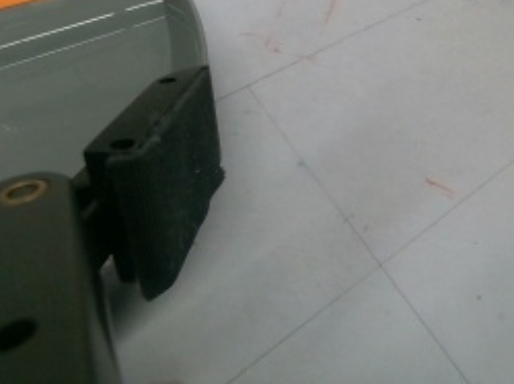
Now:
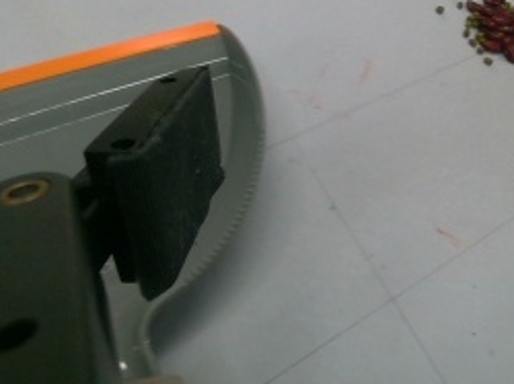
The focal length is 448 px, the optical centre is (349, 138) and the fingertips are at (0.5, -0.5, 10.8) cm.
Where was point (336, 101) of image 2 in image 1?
[297, 43]
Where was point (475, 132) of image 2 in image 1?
[461, 69]
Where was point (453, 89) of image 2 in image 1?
[432, 24]
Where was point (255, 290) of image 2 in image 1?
[215, 266]
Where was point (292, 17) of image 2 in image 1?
out of view
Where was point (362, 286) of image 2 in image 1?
[343, 253]
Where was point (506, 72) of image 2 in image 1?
[490, 4]
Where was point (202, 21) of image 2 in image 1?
out of view
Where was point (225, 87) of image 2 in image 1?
[161, 30]
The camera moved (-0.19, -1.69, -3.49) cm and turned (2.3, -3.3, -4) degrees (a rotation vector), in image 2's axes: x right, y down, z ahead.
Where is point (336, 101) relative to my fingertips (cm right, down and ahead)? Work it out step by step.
Match in image 1: (297, 43)
Lens distortion: small
With the camera's turn undone = (297, 43) rotated by (-2.3, 3.3, 4) degrees = (329, 60)
Parallax in y = 60 − 101 = -41 px
Pixels from centre = 60 − 138 = -78 px
Depth = (focal length × move down − pixels from centre × move ahead) ÷ parallax = (448 × (-1.69) − (-78) × (-3.49)) ÷ (-41) = (-757.12 − 272.22) ÷ (-41) = -1029.34 ÷ (-41) = 25.1 cm
Right of the camera = (x − centre x) × depth ÷ focal length = (336 − 349) × 25.1 ÷ 448 = -0.7 cm
Down from the camera = (y − centre y) × depth ÷ focal length = (101 − 138) × 25.1 ÷ 448 = -2.1 cm
Offset = (right, down, depth) − fingertips = (-0.7, -2.1, 25.1) − (0.5, -0.5, 10.8) = (-1.2, -1.6, 14.3) cm
Would the fingertips close on that exact spot? no
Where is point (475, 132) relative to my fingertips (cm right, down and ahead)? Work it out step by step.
Match in image 1: (461, 69)
Lens distortion: small
With the camera's turn undone = (461, 69) rotated by (-2.3, 3.3, 4) degrees = (492, 95)
Parallax in y = 95 − 132 = -37 px
Pixels from centre = 95 − 138 = -43 px
Depth = (focal length × move down − pixels from centre × move ahead) ÷ parallax = (448 × (-1.69) − (-43) × (-3.49)) ÷ (-37) = (-757.12 − 150.07) ÷ (-37) = -907.19 ÷ (-37) = 24.5 cm
Right of the camera = (x − centre x) × depth ÷ focal length = (475 − 349) × 24.5 ÷ 448 = 6.9 cm
Down from the camera = (y − centre y) × depth ÷ focal length = (132 − 138) × 24.5 ÷ 448 = -0.3 cm
Offset = (right, down, depth) − fingertips = (6.9, -0.3, 24.5) − (0.5, -0.5, 10.8) = (6.4, 0.2, 13.7) cm
Would the fingertips close on that exact spot? no
